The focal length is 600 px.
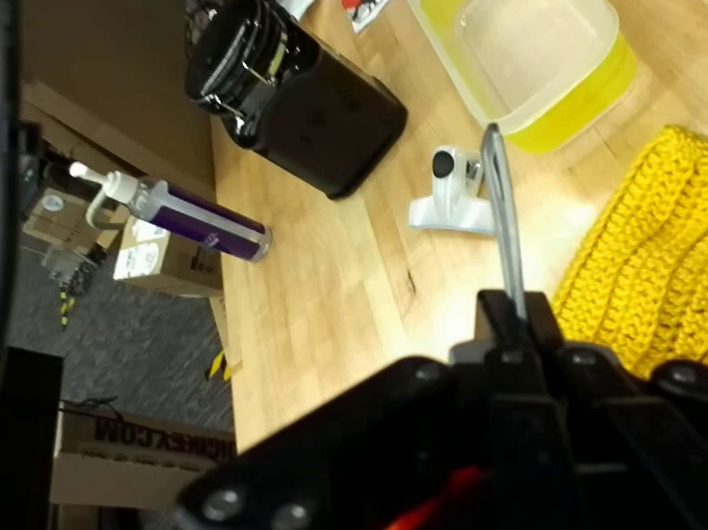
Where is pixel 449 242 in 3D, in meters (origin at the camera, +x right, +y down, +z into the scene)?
(0.079, -0.019, 0.495)

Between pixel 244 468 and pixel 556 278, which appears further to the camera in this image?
pixel 556 278

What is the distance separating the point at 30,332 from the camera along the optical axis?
13.067 ft

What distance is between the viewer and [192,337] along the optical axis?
7.940 ft

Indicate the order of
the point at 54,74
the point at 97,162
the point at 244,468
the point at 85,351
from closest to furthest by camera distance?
1. the point at 244,468
2. the point at 54,74
3. the point at 97,162
4. the point at 85,351

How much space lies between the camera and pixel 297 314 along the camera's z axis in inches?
24.20

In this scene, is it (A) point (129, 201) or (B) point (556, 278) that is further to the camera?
(A) point (129, 201)

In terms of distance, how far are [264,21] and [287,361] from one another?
1.018ft

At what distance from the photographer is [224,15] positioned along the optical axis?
21.14 inches

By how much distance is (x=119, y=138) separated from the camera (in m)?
0.73

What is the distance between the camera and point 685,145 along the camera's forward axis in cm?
32.5

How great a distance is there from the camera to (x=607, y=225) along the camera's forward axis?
0.35 meters

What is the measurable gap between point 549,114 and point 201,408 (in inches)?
79.05

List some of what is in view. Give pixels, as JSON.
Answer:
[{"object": "handle", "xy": [502, 214]}]

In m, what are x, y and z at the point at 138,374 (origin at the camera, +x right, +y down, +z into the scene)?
(-0.904, 0.467, 2.648)

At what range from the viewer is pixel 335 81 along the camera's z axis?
532 millimetres

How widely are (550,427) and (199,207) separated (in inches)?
22.83

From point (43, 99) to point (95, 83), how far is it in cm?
8.3
